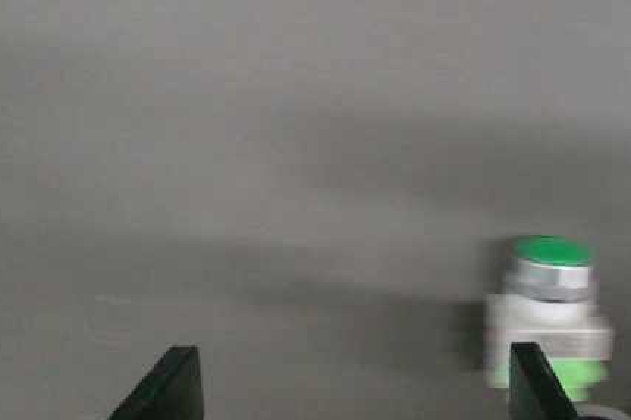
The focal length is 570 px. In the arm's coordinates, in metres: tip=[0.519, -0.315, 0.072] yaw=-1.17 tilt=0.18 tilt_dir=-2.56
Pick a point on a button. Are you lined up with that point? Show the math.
Button: pixel (551, 313)
Going straight down, the gripper lands at: (362, 266)
Error right in the image ~ 0.075 m
Error up in the image ~ -0.011 m
Image right, in the arm's axes = (cos(yaw), sin(yaw)) = (cos(-1.17), sin(-1.17)) = (0.390, -0.921)
Image up, in the arm's axes = (-sin(yaw), cos(yaw)) = (0.921, 0.390)
Move = error right * image right + error up * image up = 0.075 * (0.390, -0.921) + (-0.011) * (0.921, 0.390) = (0.019, -0.073) m
Target = tip + move = (0.519, -0.315) + (0.019, -0.073) = (0.538, -0.388) m
Length of the move = sqrt(0.019**2 + (-0.073)**2) = 0.075 m
Lined up (within 0.02 m)? 0.075 >= 0.02, so no
